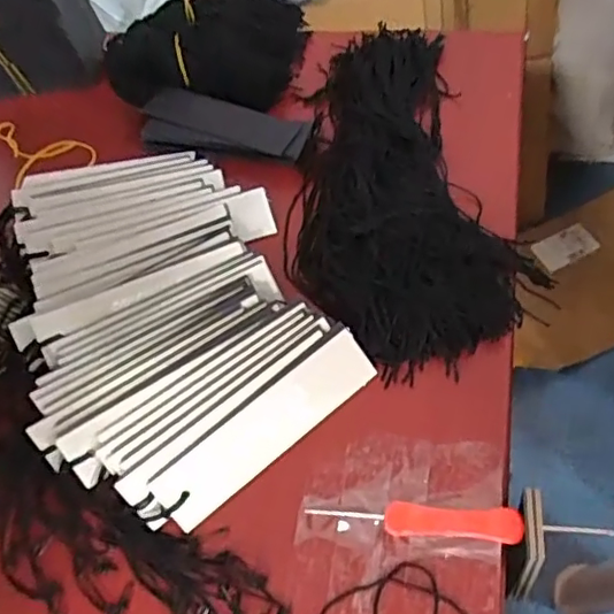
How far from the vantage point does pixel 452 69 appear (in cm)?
47.6

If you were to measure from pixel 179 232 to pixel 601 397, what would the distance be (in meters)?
0.857

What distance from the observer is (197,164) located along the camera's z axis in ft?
1.501

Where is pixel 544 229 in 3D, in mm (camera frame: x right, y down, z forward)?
(486, -159, 1231)

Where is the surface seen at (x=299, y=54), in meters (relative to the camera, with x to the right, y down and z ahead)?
(-0.002, -0.209, 0.525)

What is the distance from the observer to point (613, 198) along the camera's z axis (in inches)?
47.46

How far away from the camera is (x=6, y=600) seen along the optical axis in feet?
1.127

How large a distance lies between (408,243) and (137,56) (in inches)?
10.33

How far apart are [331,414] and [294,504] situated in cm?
5.1

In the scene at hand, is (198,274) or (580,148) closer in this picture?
(198,274)

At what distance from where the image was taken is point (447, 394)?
0.346 metres

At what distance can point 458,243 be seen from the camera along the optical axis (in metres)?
0.386

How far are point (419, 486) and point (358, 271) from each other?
0.424 ft

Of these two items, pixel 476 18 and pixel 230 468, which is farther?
pixel 476 18

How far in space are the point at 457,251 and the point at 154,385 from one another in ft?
0.624

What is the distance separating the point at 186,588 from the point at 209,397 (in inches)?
3.64

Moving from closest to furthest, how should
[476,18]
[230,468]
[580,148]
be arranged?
[230,468] < [476,18] < [580,148]

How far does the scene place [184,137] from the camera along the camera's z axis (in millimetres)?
482

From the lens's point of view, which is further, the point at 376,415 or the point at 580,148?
the point at 580,148

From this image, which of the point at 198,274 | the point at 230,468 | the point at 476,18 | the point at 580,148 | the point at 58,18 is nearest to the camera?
the point at 230,468

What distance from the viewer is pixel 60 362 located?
1.268 ft

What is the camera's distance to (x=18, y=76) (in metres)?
0.564

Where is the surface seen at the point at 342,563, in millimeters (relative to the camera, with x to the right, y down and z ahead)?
(20, 122, 312)
